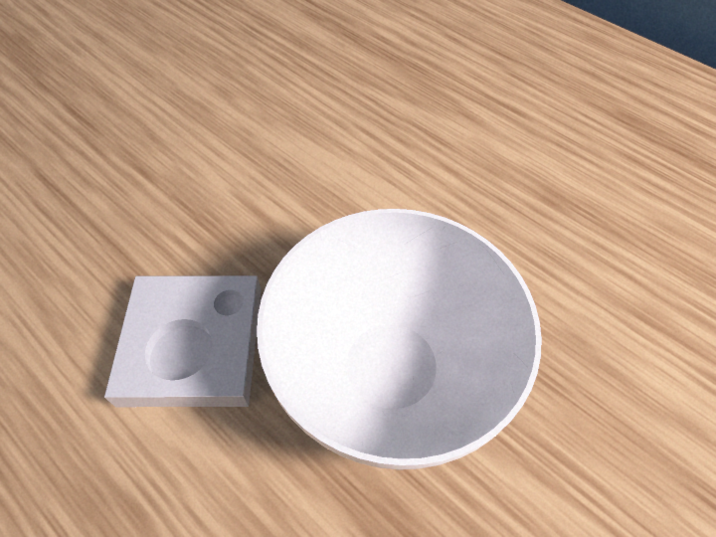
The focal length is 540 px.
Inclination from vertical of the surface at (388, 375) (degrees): 90
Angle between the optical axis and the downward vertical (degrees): 33
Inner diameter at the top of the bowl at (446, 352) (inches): 5.4
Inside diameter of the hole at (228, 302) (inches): 0.7
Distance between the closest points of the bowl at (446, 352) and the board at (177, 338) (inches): 1.0
